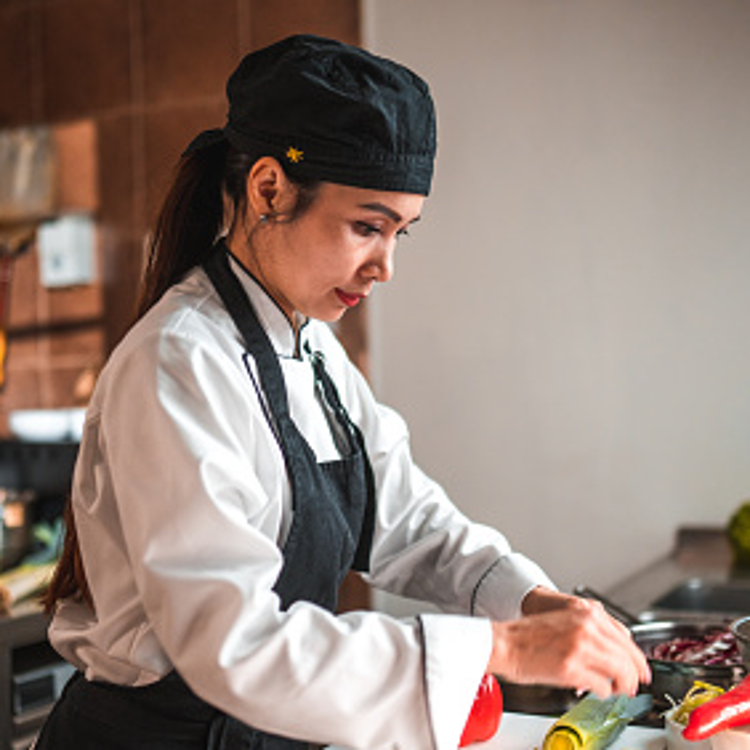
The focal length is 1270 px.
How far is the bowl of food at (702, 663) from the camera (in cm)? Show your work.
Edge pixels: (648, 691), (743, 665)
Real size ≈ 12.8 cm
Apparent size = √((743 - 648)² + (691 - 665)²) = 98 px
Depth = focal length × real size / apparent size = 1270 × 12.8 / 98 = 165.9 cm
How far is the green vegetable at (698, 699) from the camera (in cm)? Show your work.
Edge pixels: (671, 721), (714, 685)
Real size ≈ 6.2 cm
Apparent size = √((714 - 671)² + (721 - 685)²) = 56 px
Depth = focal length × real size / apparent size = 1270 × 6.2 / 56 = 140.6 cm
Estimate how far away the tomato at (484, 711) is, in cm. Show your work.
Edge pixels: (489, 674), (463, 748)
Real size ≈ 9.0 cm
Apparent size = √((489 - 463)² + (748 - 674)²) = 78 px
Depth = focal length × real size / apparent size = 1270 × 9.0 / 78 = 146.5 cm
